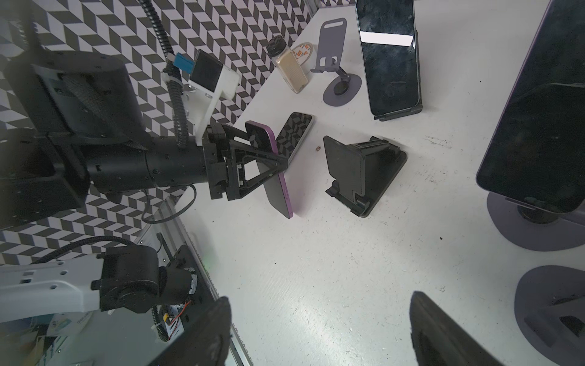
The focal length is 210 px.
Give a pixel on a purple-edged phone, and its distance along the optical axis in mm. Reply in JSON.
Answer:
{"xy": [282, 187], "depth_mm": 306}

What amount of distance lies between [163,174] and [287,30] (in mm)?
586

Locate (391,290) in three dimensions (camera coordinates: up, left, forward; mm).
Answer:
(-116, -103, 260)

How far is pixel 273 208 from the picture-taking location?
15.71 inches

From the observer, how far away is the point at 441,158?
292 millimetres

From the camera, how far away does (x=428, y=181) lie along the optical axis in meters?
0.29

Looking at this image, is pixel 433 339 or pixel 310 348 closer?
pixel 433 339

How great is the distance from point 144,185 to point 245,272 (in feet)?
0.70

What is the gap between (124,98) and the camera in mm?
185

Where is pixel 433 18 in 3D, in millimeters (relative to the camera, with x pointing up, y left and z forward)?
(319, -240, 399)

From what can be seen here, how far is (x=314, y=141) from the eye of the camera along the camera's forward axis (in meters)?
0.42

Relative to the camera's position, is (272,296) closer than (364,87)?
Yes

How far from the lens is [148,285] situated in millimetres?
327

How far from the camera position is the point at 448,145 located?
29.5 centimetres

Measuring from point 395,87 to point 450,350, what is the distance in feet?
1.02

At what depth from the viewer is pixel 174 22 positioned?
450 millimetres

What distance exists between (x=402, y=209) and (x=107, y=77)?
1.116 feet

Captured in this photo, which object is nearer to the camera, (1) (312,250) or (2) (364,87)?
(1) (312,250)
